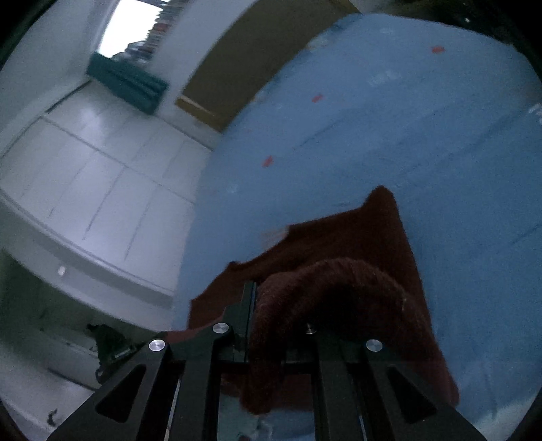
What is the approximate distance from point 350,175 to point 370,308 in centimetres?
26.3

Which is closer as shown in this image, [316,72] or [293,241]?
[293,241]

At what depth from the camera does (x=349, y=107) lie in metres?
0.383

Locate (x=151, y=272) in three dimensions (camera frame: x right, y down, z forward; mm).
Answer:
(-712, 249, 1139)

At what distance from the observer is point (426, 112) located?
216mm

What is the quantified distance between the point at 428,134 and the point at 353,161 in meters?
0.137

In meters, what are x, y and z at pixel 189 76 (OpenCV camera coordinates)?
(-0.630, -1.260, 1.287)

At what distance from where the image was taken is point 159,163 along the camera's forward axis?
1477mm

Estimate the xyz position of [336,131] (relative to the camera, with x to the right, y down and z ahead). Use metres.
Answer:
(0.144, -0.209, 0.386)

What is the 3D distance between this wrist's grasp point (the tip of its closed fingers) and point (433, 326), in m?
0.161

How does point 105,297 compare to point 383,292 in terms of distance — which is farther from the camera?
point 105,297

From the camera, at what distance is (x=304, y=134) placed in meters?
0.485

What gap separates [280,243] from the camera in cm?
34.6

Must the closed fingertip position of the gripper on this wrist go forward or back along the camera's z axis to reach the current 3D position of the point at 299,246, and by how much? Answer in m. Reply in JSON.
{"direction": "forward", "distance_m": 0.173}

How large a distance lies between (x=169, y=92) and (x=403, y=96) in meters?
1.856

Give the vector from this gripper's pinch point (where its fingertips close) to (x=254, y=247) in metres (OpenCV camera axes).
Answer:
(-0.027, -0.005, 0.312)

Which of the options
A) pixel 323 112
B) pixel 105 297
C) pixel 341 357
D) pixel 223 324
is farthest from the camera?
pixel 105 297

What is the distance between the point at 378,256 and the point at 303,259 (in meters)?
0.114

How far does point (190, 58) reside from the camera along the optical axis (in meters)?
1.142

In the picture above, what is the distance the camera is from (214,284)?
0.459m

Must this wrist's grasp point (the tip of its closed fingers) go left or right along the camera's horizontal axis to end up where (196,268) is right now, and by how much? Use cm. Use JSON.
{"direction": "left", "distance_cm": 24.1}

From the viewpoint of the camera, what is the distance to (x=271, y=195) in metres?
0.479

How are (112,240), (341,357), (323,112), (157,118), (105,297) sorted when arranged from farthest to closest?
(157,118) > (105,297) > (112,240) > (323,112) > (341,357)

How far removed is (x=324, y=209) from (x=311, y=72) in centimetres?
73.8

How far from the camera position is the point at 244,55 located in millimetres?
1107

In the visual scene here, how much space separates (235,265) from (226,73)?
5.001 ft

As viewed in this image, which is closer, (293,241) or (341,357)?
(341,357)
